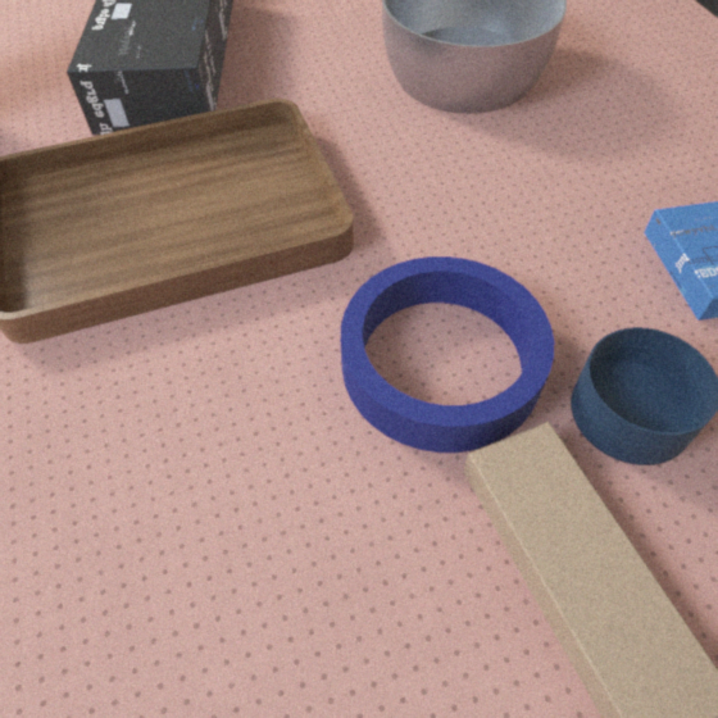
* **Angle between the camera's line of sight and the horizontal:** 55 deg
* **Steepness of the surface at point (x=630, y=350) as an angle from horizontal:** 90 deg
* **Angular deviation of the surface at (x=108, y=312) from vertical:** 0 deg
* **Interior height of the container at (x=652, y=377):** 25mm
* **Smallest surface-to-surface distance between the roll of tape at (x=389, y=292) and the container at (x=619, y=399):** 14mm
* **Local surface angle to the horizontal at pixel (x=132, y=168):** 0 deg
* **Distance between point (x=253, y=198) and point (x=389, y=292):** 117mm
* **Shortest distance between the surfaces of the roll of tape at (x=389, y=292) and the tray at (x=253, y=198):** 36mm
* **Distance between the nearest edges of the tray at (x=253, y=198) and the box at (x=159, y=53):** 7mm
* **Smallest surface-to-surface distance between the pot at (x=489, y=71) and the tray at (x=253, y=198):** 73mm
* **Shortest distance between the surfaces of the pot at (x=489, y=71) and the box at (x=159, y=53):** 112mm
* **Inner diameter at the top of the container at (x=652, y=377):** 52mm
